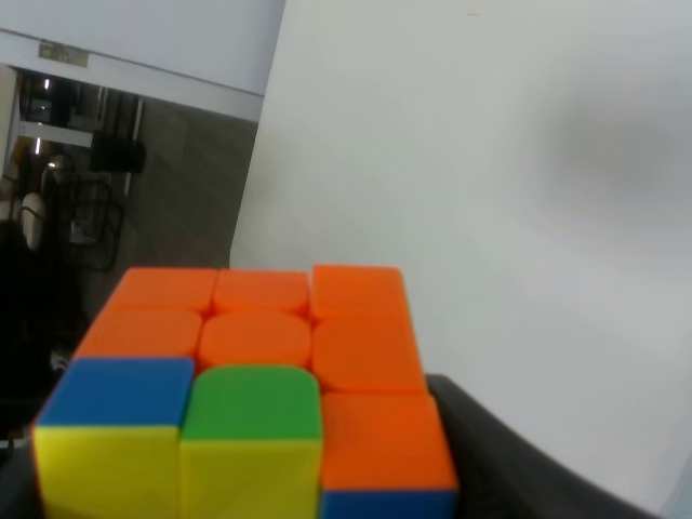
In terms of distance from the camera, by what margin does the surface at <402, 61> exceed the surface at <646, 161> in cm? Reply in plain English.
The depth of the surface at <402, 61> exceeds that of the surface at <646, 161> by 19.4 cm.
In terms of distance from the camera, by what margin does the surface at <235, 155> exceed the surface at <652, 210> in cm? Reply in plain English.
The depth of the surface at <235, 155> exceeds that of the surface at <652, 210> by 189.4 cm.
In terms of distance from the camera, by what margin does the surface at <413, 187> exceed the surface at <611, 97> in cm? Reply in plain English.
The depth of the surface at <413, 187> exceeds that of the surface at <611, 97> by 14.8 cm.
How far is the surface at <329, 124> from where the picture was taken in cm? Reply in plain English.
In camera coordinates, the surface at <329, 124> has a depth of 59.1 cm.
